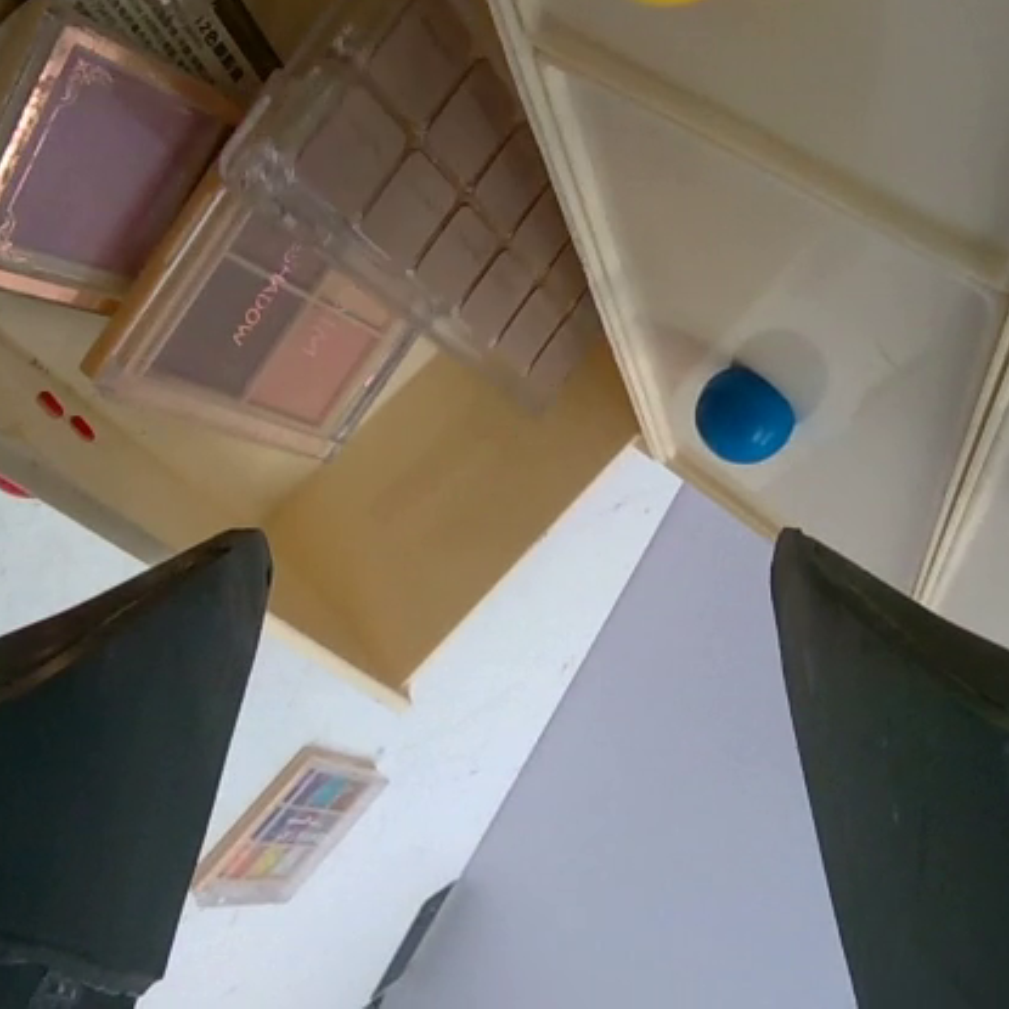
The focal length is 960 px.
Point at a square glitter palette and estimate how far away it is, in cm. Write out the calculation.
Position in the image: (241, 334)
Opposite edges: (202, 419), (315, 249)
Apparent span = sqrt((315 - 202)**2 + (419 - 249)**2) = 204 px
Real span ~ 4.2 cm
Depth = focal length * real span / apparent span = 960 * 4.2 / 204 = 19.8 cm
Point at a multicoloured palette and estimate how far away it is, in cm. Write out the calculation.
Position in the image: (273, 849)
Opposite edges: (223, 904), (353, 759)
Apparent span = sqrt((353 - 223)**2 + (904 - 759)**2) = 195 px
Real span ~ 7.9 cm
Depth = focal length * real span / apparent span = 960 * 7.9 / 195 = 38.9 cm
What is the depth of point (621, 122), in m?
0.140
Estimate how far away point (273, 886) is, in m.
0.426
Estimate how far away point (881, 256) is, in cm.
11.9
